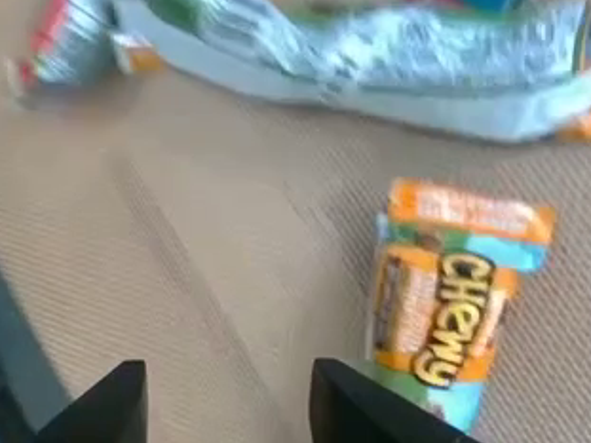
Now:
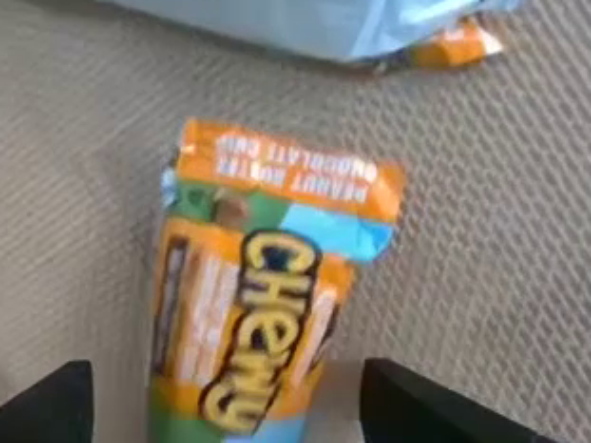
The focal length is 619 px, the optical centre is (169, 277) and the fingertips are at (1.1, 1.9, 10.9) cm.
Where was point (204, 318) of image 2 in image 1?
[412, 309]
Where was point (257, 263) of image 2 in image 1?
[449, 273]
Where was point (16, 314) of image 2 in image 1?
[259, 312]
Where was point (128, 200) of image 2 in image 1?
[345, 234]
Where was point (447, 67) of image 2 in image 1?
[583, 141]
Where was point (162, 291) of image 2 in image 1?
[382, 293]
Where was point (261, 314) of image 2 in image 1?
[453, 306]
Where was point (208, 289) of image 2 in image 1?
[415, 291]
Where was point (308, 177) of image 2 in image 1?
[484, 217]
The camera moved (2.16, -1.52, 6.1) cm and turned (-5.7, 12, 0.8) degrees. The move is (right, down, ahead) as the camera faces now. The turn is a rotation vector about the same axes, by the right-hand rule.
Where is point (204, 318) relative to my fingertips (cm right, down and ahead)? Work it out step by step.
Match in image 1: (412, 309)
Lens distortion: small
Without the rotation = (412, 309) rotated by (5.7, -12, -0.8) degrees = (272, 245)
Shift in y = 245 - 318 = -73 px
Pixels from centre = 245 - 277 = -32 px
Depth = (focal length × move down - pixels from centre × move ahead) / shift = (619 × (-1.52) - (-32) × 6.1) / (-73) = (-940.88 - (-195.2)) / (-73) = -745.68 / (-73) = 10.2 cm
Right of the camera = (x - centre x) × depth / focal length = (204 - 169) × 10.2 / 619 = 0.6 cm
Down from the camera = (y - centre y) × depth / focal length = (318 - 277) × 10.2 / 619 = 0.7 cm
Offset = (right, down, depth) - fingertips = (0.6, 0.7, 10.2) - (1.1, 1.9, 10.9) = (-0.5, -1.2, -0.7) cm
Would the fingertips close on that exact spot? maybe
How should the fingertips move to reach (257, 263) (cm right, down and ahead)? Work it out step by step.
Match in image 1: (449, 273)
Lens distortion: small
Without the rotation = (449, 273) rotated by (5.7, -12, -0.8) degrees = (305, 211)
Shift in y = 211 - 263 = -52 px
Pixels from centre = 211 - 277 = -66 px
Depth = (focal length × move down - pixels from centre × move ahead) / shift = (619 × (-1.52) - (-66) × 6.1) / (-52) = (-940.88 - (-402.6)) / (-52) = -538.28 / (-52) = 10.4 cm
Right of the camera = (x - centre x) × depth / focal length = (257 - 169) × 10.4 / 619 = 1.5 cm
Down from the camera = (y - centre y) × depth / focal length = (263 - 277) × 10.4 / 619 = -0.2 cm
Offset = (right, down, depth) - fingertips = (1.5, -0.2, 10.4) - (1.1, 1.9, 10.9) = (0.4, -2.1, -0.5) cm
Would the fingertips close on that exact spot? no
